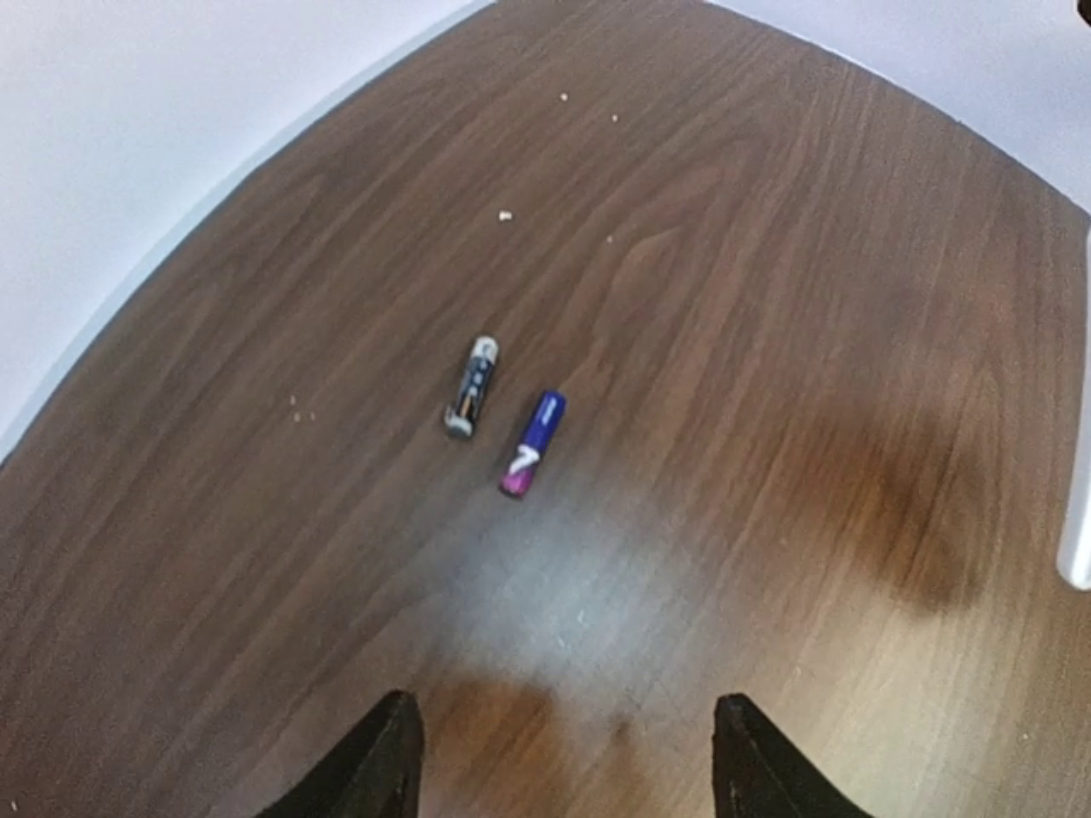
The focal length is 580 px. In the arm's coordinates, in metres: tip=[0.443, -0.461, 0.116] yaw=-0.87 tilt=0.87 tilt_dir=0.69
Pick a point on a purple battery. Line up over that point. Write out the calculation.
Purple battery: pixel (517, 481)
Going straight down, the gripper lands at: (561, 703)
Error right in the picture ~ -0.017 m
Error up in the picture ~ 0.079 m
Picture right, in the arm's axes = (cos(yaw), sin(yaw)) = (cos(-0.87), sin(-0.87)) = (0.645, -0.764)
Picture up, in the arm's axes = (-sin(yaw), cos(yaw)) = (0.764, 0.645)
Move = error right * picture right + error up * picture up = -0.017 * (0.645, -0.764) + 0.079 * (0.764, 0.645) = (0.049, 0.064) m
New position = tip + move = (0.443, -0.461) + (0.049, 0.064) = (0.492, -0.397) m
Length of the move = sqrt(0.049**2 + 0.064**2) = 0.081 m
Already lined up (within 0.02 m)? 0.081 >= 0.02, so no
